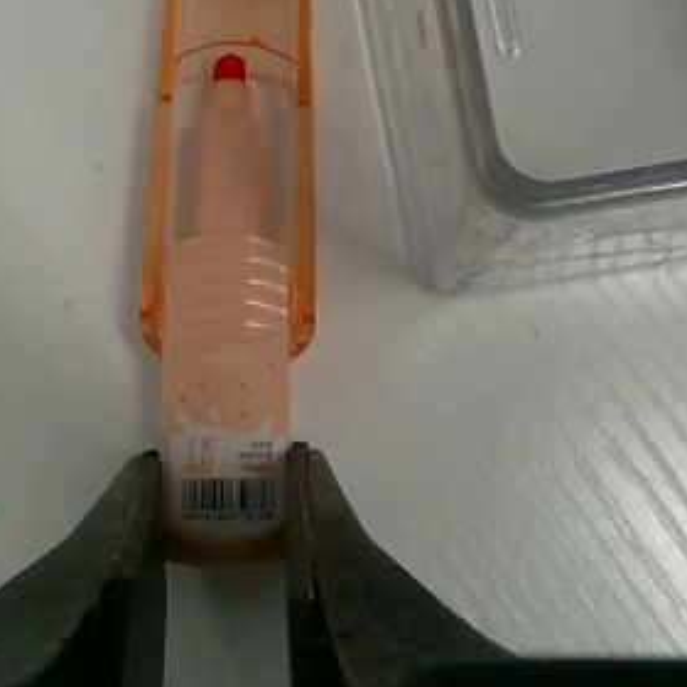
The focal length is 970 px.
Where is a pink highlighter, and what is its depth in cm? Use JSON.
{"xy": [229, 207], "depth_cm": 13.7}
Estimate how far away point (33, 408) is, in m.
0.150
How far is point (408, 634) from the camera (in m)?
0.081
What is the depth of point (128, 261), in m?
0.152
